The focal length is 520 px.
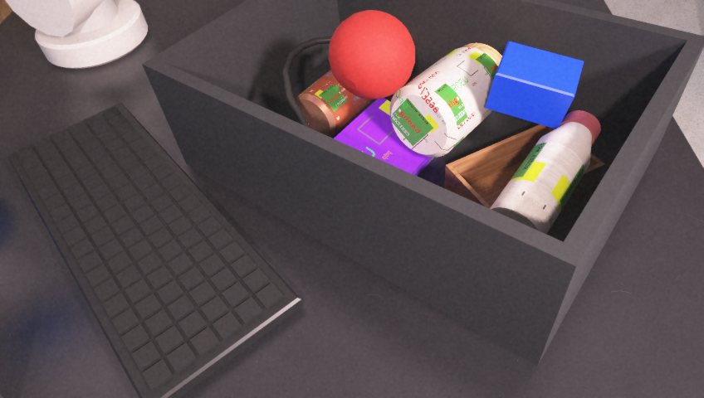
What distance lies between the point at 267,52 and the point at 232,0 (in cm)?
28.4

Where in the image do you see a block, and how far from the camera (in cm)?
(534,84), 40.1 cm

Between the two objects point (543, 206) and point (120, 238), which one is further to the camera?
point (120, 238)

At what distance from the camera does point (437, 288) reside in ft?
1.25

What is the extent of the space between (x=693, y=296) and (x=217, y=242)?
37.4 cm

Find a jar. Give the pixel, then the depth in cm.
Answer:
(445, 100), 42.4 cm

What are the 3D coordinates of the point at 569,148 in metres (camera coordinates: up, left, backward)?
(0.037, -0.162, -0.390)

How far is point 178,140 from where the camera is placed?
51.3 centimetres

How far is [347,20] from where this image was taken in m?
0.43

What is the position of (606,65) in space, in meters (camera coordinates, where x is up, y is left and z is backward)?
(0.117, -0.223, -0.458)

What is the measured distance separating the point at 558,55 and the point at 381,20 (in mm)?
143

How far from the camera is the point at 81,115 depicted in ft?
2.02

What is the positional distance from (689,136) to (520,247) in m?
1.45

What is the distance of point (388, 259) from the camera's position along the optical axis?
40.1 cm

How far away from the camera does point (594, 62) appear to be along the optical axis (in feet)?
1.52

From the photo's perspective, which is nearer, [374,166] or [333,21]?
[374,166]

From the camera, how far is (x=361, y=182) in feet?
1.16

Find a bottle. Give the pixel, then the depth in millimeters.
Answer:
(550, 172), 377 millimeters

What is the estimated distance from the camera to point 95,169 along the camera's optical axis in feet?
1.73
